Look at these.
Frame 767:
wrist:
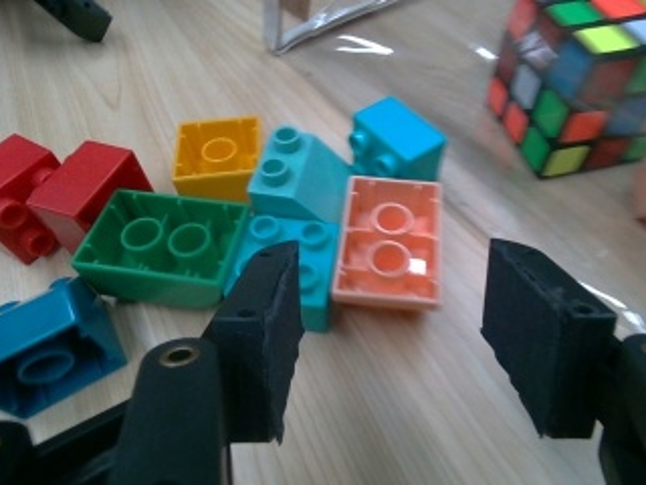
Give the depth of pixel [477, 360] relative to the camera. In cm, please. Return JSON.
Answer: {"estimate_cm": 13.8}
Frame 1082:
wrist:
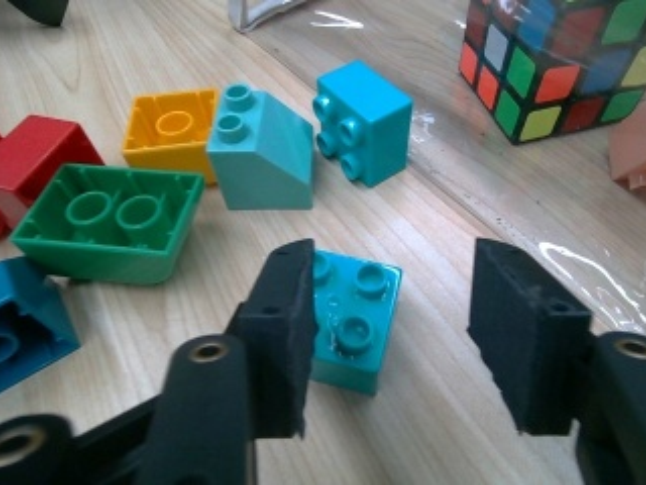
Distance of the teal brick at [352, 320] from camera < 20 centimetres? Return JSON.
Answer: {"estimate": true}
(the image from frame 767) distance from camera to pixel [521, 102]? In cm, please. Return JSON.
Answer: {"estimate_cm": 17.9}
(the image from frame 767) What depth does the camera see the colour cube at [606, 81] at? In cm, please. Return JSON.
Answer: {"estimate_cm": 14.2}
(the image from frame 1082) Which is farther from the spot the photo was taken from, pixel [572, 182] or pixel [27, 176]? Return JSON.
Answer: {"estimate": "pixel [572, 182]"}
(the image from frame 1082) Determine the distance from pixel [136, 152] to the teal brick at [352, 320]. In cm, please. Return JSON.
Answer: {"estimate_cm": 9.9}
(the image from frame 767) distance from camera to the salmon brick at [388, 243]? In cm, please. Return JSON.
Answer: {"estimate_cm": 13.1}
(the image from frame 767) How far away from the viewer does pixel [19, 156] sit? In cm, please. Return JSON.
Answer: {"estimate_cm": 15.7}
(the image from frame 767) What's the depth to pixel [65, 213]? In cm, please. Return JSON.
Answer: {"estimate_cm": 14.3}
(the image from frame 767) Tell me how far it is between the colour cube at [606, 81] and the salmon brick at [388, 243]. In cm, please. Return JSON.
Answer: {"estimate_cm": 9.5}
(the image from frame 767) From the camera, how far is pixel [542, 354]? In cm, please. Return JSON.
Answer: {"estimate_cm": 7.1}
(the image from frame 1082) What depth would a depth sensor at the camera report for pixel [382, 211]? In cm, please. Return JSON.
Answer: {"estimate_cm": 16.0}
